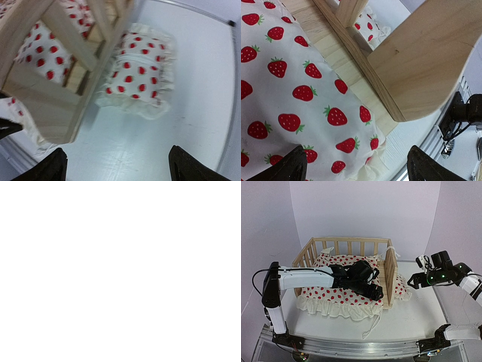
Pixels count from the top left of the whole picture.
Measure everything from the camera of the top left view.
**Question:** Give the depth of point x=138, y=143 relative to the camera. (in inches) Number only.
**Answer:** 11.9

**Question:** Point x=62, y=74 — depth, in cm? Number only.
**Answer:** 23.8

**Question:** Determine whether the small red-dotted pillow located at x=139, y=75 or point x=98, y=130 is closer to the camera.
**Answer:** small red-dotted pillow located at x=139, y=75

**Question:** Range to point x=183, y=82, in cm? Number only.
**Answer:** 31.9

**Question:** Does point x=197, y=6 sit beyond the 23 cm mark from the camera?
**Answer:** yes

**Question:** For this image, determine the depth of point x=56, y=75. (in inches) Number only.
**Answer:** 9.1

